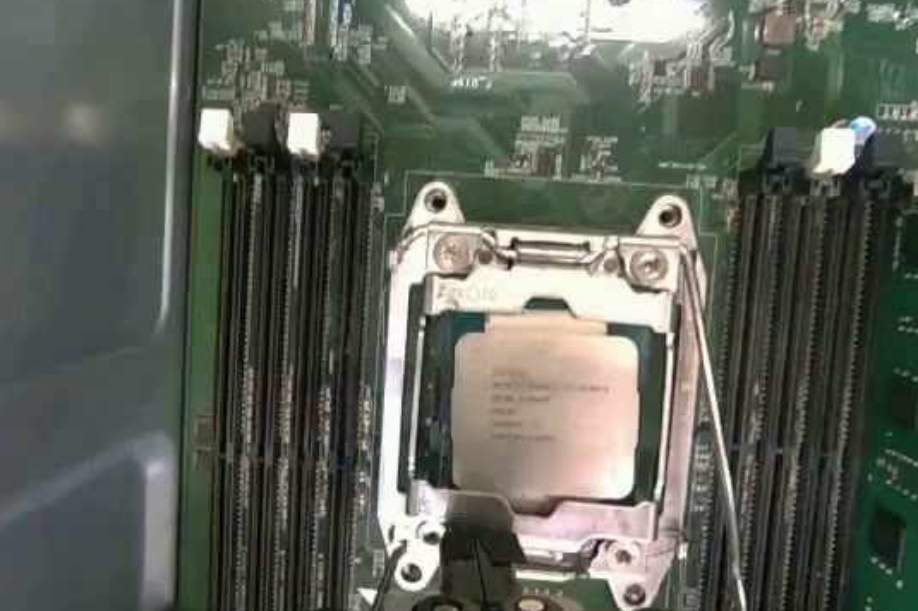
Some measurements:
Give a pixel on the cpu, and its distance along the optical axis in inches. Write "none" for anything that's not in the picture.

(546,411), 6.4 inches

